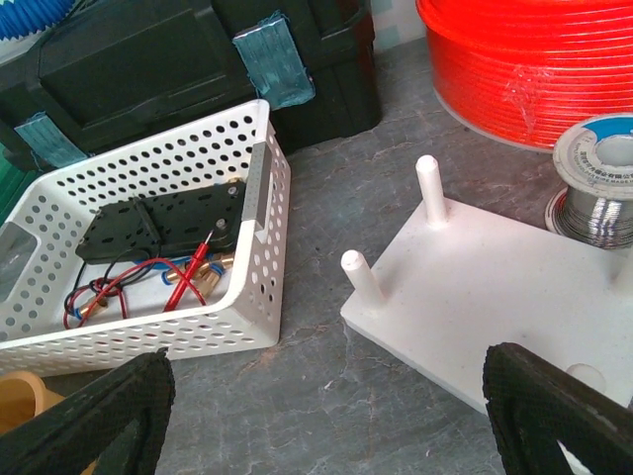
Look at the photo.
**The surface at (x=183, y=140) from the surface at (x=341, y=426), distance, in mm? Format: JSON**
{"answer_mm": 286}

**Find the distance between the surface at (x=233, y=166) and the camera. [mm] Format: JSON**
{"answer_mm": 399}

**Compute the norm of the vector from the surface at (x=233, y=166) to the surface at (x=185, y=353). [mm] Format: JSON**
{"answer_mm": 194}

